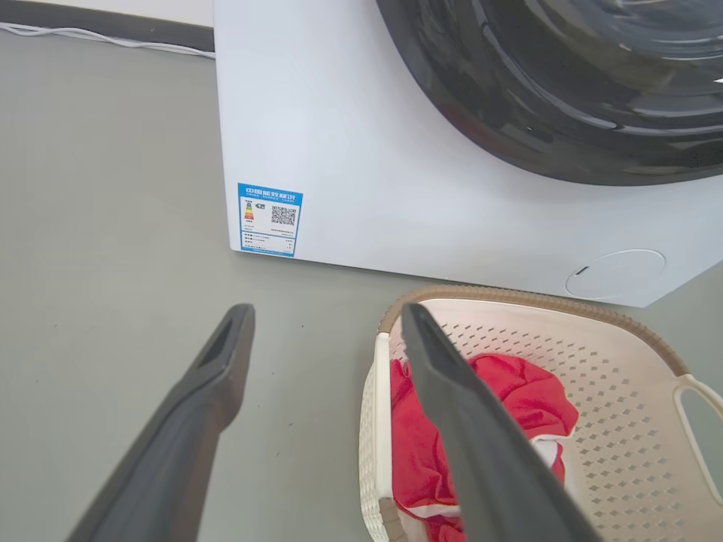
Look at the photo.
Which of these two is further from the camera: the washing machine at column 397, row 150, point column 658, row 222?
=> point column 658, row 222
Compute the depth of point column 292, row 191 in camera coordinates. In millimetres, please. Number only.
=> 357
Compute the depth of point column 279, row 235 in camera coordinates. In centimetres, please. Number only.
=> 41
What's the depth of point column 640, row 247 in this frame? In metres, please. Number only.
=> 0.43
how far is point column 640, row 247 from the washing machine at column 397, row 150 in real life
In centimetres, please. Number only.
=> 32
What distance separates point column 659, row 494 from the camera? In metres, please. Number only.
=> 0.33
